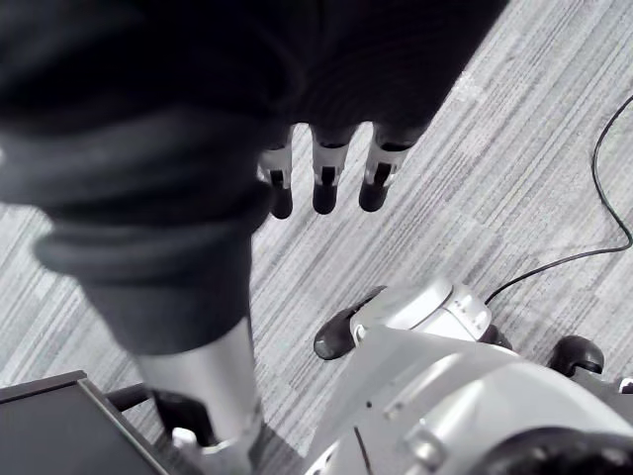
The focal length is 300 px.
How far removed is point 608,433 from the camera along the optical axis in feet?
0.263

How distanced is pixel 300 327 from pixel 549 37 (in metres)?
0.710

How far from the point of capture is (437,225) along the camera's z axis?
55.0 centimetres

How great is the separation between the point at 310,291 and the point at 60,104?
56.7cm

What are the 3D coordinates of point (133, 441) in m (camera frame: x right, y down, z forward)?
(-0.231, 0.256, 0.392)

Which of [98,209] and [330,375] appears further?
[330,375]

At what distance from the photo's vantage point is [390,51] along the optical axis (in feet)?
0.213

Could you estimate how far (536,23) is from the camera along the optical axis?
539 millimetres

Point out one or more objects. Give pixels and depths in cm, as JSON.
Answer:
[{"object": "striped floor", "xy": [514, 148], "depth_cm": 53.0}]

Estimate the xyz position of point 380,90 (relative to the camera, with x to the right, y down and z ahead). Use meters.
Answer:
(0.019, -0.041, 0.078)

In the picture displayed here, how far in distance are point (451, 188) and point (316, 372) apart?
1.416 feet

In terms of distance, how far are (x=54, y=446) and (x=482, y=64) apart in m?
0.852

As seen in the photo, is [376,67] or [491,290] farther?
[491,290]

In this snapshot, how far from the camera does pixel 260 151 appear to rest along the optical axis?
0.061 meters

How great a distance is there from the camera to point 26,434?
12.30 inches

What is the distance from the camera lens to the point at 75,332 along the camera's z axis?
706mm

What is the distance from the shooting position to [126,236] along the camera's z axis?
0.051 meters

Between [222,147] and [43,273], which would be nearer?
[222,147]
